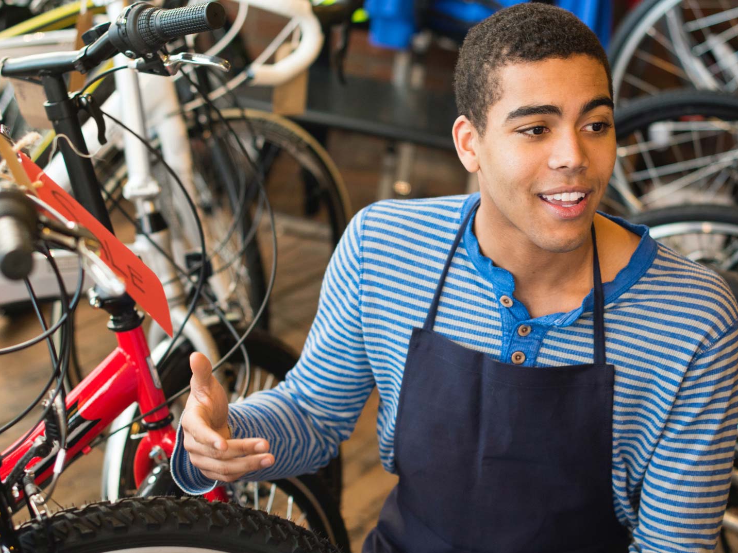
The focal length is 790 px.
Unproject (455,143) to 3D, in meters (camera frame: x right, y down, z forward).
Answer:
(0.12, -0.18, 1.09)

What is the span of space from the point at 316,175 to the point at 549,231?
1.47 m

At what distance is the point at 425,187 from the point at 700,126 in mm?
1346

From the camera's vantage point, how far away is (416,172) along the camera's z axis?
3998 mm

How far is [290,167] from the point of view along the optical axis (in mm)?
3941

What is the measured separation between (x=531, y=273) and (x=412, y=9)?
6.03ft

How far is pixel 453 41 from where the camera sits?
296 cm

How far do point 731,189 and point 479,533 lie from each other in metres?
2.07

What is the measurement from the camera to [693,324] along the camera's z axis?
0.97 meters

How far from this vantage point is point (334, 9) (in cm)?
185

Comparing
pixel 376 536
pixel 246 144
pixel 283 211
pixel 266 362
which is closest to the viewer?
pixel 376 536

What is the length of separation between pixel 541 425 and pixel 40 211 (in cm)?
66

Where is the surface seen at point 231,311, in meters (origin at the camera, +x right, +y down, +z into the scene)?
(-0.26, 0.07, 1.52)

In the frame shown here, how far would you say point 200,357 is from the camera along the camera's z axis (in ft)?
2.84

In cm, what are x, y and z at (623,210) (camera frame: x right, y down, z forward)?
(79, -20, 247)

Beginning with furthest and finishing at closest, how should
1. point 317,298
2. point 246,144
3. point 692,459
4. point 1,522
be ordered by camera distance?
point 317,298, point 246,144, point 692,459, point 1,522

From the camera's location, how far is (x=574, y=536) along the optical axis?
107cm

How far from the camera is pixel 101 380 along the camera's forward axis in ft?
3.44

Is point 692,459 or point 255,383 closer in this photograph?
point 692,459

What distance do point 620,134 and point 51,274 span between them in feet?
4.72

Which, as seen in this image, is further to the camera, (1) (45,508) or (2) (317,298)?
(2) (317,298)

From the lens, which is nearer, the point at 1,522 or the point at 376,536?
the point at 1,522

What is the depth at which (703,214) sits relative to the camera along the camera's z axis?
5.59 ft
